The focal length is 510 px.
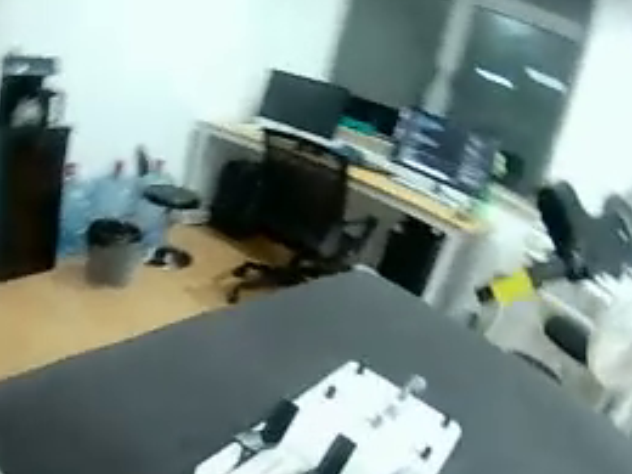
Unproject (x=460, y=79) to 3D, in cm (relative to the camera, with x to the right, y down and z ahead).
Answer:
(96.8, -106.2, 316.1)

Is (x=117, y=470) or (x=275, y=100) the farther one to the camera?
(x=275, y=100)

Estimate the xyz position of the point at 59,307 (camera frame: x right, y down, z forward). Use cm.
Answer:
(-105.2, 26.0, 191.4)

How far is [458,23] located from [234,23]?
141.7cm

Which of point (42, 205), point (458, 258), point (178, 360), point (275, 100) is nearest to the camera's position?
point (178, 360)

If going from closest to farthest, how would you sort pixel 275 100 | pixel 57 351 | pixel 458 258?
pixel 57 351, pixel 458 258, pixel 275 100

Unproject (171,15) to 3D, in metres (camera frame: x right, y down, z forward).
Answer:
(-0.690, -1.258, 2.570)

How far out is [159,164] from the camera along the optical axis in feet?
9.293

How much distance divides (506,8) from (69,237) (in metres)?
2.948

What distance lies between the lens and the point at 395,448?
471 millimetres

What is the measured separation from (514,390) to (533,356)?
78.03 inches

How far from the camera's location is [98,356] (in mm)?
465

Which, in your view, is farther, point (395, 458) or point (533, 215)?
point (533, 215)

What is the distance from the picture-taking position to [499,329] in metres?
2.622

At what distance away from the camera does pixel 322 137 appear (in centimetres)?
306.5

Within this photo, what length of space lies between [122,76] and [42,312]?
52.07 inches

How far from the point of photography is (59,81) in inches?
85.31

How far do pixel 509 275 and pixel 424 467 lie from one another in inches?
8.02

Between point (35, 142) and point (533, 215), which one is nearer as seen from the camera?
point (35, 142)

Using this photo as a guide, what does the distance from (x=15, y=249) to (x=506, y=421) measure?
2104 mm

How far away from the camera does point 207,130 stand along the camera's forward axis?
9.820ft

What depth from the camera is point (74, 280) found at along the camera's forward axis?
2.173 metres

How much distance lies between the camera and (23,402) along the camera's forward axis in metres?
0.365
